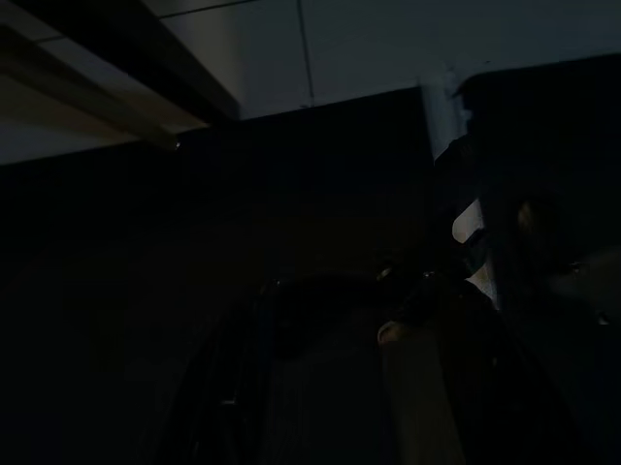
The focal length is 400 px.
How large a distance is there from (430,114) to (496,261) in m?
0.26

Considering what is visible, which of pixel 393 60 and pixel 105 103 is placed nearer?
pixel 105 103

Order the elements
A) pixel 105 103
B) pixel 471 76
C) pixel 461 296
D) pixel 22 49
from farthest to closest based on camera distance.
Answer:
pixel 471 76, pixel 105 103, pixel 22 49, pixel 461 296

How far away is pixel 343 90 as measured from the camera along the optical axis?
25.55 inches

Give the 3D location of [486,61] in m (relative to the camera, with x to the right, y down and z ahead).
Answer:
(0.275, -0.271, 0.628)

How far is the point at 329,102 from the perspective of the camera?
65.2cm

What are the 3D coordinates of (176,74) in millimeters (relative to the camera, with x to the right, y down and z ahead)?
(-138, -156, 392)

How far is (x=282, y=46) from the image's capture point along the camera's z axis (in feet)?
2.15

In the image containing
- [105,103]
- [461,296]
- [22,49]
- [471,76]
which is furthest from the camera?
[471,76]

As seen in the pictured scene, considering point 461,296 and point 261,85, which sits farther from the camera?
point 261,85

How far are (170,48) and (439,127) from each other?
42.9 cm

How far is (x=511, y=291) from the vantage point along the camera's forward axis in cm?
64.9

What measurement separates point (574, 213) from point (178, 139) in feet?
2.18

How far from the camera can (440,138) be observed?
0.64 m

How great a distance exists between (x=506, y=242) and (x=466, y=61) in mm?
300

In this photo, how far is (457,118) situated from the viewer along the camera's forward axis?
0.64m

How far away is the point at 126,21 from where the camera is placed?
0.973ft

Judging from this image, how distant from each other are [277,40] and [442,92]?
0.939 feet

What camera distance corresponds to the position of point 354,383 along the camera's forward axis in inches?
26.49

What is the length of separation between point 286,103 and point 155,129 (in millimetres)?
213

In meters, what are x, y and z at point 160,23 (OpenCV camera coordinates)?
(-0.141, -0.189, 0.357)

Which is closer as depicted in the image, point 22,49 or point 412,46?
point 22,49

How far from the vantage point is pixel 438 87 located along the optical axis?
636mm
